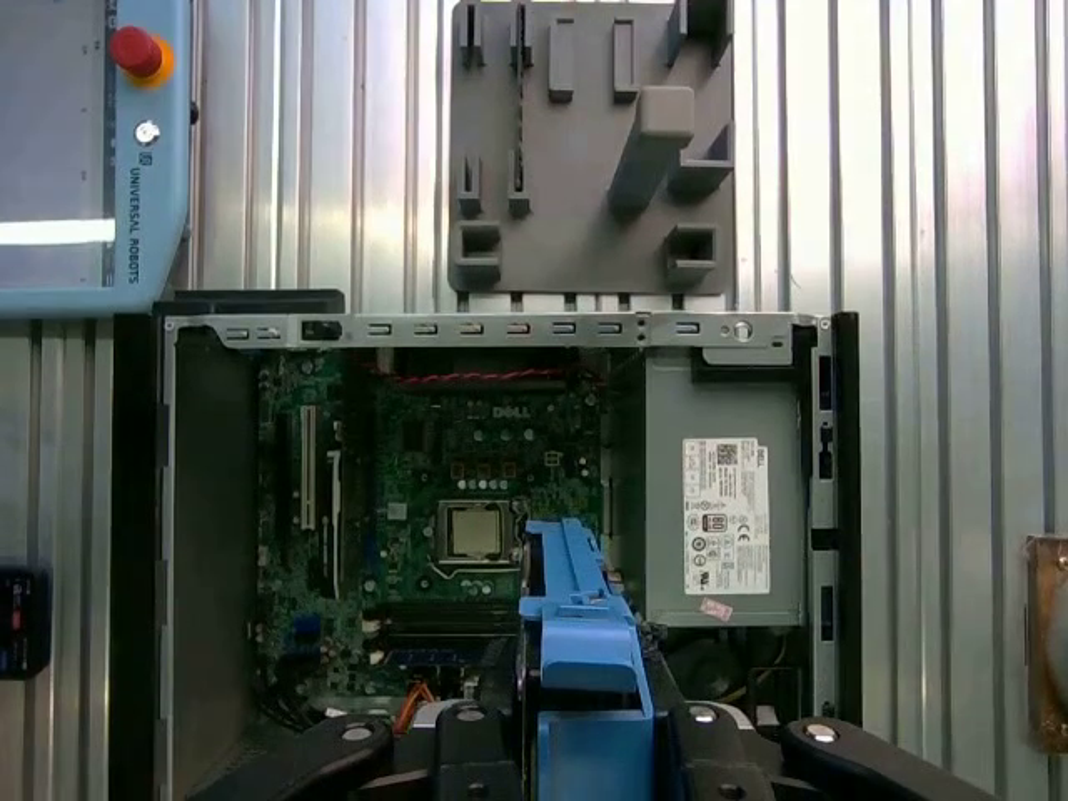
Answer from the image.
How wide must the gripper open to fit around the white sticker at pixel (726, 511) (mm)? 43 mm
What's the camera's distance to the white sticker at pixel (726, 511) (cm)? 33.0 cm
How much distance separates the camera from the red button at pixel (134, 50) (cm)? 42.9 cm
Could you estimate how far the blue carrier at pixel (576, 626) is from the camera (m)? 0.140 m
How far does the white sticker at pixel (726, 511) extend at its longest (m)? 0.077 m
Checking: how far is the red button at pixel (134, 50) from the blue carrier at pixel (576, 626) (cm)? 48.6 cm
